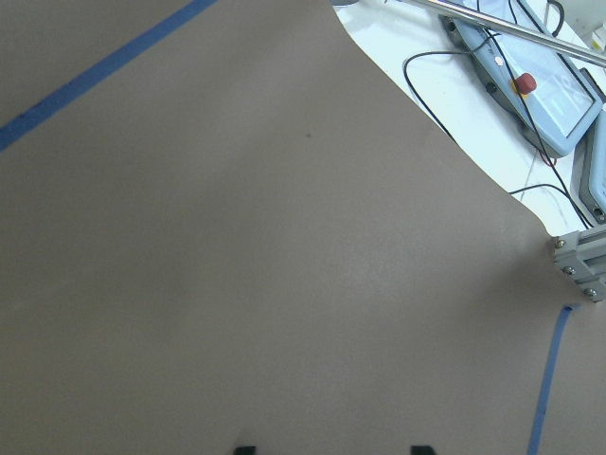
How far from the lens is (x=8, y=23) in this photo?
250mm

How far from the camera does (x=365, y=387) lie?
278mm

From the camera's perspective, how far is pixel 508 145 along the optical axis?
0.642 meters

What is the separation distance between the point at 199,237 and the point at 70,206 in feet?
0.230

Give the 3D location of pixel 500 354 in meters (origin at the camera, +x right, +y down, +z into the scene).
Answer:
(0.155, 0.098, 0.347)

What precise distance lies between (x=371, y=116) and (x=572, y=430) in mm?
306

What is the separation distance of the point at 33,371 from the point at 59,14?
0.207m

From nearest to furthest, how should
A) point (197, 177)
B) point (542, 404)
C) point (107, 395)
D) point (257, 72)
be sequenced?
1. point (107, 395)
2. point (197, 177)
3. point (257, 72)
4. point (542, 404)

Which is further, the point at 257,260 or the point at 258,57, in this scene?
the point at 258,57

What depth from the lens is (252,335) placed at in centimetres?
25.6

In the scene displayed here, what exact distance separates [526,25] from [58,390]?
0.827 meters

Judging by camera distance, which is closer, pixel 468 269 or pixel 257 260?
pixel 257 260

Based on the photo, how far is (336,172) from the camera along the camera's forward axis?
12.98 inches

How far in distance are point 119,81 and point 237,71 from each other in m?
0.083

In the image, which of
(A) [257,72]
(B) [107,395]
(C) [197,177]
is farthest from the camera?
(A) [257,72]

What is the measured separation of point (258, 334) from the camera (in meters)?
0.258

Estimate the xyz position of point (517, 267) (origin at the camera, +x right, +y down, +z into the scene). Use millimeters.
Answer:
(191, 34, 392)

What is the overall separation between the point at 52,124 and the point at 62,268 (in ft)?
0.270

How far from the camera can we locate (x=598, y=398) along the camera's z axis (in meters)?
0.385

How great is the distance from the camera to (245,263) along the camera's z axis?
27.0 centimetres

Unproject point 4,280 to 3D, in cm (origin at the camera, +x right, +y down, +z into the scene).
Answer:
(-14.2, 2.4, 20.9)

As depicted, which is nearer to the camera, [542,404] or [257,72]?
[257,72]

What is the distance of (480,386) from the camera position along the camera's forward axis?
32.6 cm
